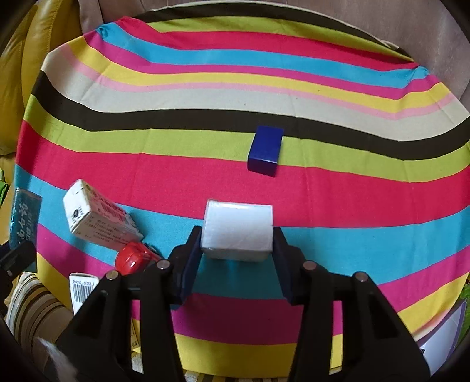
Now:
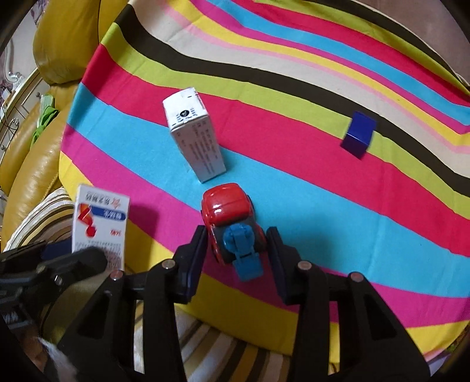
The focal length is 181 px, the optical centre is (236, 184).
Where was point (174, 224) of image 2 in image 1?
hidden
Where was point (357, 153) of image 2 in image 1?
[269, 171]
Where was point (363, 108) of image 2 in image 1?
[275, 115]
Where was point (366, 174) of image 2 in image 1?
[284, 190]
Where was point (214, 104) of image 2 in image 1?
[123, 162]
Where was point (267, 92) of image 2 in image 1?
[169, 134]
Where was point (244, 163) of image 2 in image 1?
[156, 220]
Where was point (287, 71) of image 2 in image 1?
[190, 103]
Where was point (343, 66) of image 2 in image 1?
[252, 76]
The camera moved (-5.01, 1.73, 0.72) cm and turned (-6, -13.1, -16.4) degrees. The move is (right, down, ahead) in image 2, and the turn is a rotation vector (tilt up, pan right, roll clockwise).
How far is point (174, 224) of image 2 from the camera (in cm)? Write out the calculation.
In image 1: hidden, so can't triangulate
Depth by eye ~ 14.3 cm
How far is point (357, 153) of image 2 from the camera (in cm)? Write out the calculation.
In image 1: (269, 171)
Lens distortion: too large to triangulate
Depth by eye ~ 15.3 cm
